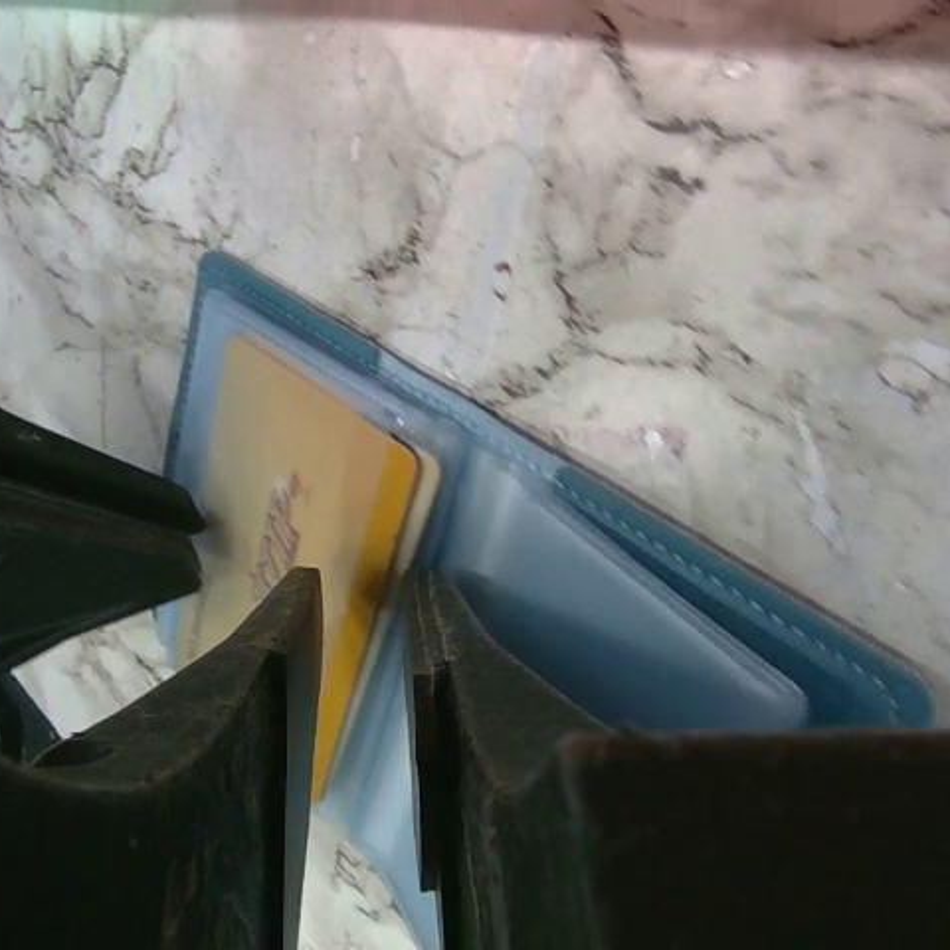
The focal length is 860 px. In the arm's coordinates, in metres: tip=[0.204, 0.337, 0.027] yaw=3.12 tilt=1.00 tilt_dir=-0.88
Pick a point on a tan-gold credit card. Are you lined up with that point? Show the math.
Tan-gold credit card: pixel (307, 485)
Going straight down, the gripper lands at: (390, 578)
Offset right in the image ≈ -0.021 m
Offset up in the image ≈ 0.015 m
Image right, in the arm's axes = (cos(yaw), sin(yaw)) = (cos(3.12), sin(3.12)) = (-1.000, 0.022)
Image up, in the arm's axes = (-sin(yaw), cos(yaw)) = (-0.022, -1.000)
Move = offset right × image right + offset up × image up = -0.021 × (-1.000, 0.022) + 0.015 × (-0.022, -1.000) = (0.021, -0.015) m
Target = tip + move = (0.204, 0.337) + (0.021, -0.015) = (0.225, 0.322) m
Length of the move = √(0.021² + (-0.015)²) = 0.026 m
Lined up (within 0.02 m)? 0.026 ≥ 0.02, so no
